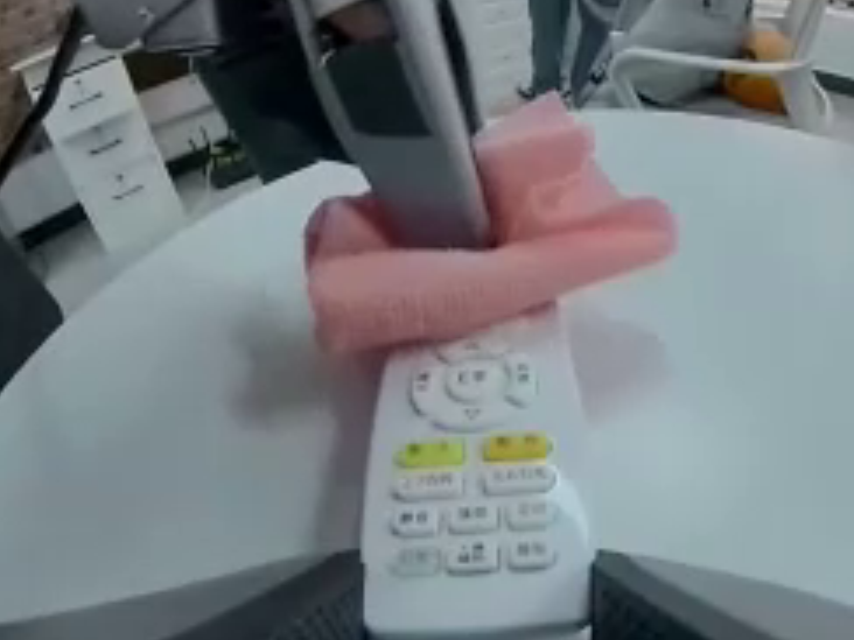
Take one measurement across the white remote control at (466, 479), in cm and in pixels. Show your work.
Real size ≈ 4.6 cm
Endpoints: (368, 485), (567, 474)
Size in the image = sqrt((567 - 368)^2 + (485 - 474)^2) = 199 px
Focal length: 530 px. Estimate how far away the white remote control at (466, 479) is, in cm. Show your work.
Distance = focal length * real size / size in the image = 530 * 4.6 / 199 = 12.3 cm
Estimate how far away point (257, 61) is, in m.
0.144
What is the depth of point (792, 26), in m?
0.727
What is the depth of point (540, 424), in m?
0.124
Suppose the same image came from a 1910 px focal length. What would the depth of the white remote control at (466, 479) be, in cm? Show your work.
Distance = focal length * real size / size in the image = 1910 * 4.6 / 199 = 44.2 cm
